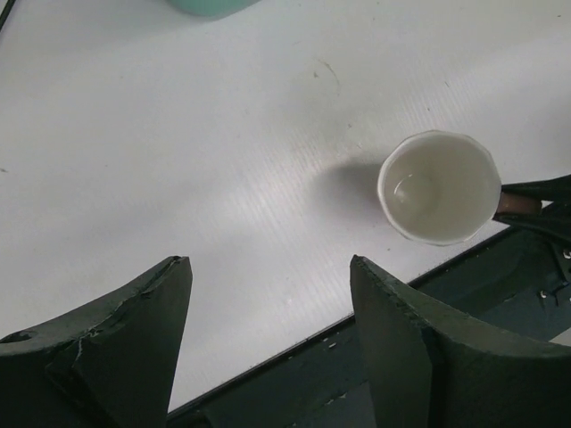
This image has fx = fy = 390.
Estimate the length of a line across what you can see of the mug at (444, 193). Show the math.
Actual span ≈ 8.1 cm
Endpoints: (398, 146), (479, 228)
Span in the image = √((479 − 398)² + (228 − 146)²) = 115 px
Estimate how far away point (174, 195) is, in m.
0.367
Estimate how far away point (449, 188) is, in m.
0.310
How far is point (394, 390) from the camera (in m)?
0.097
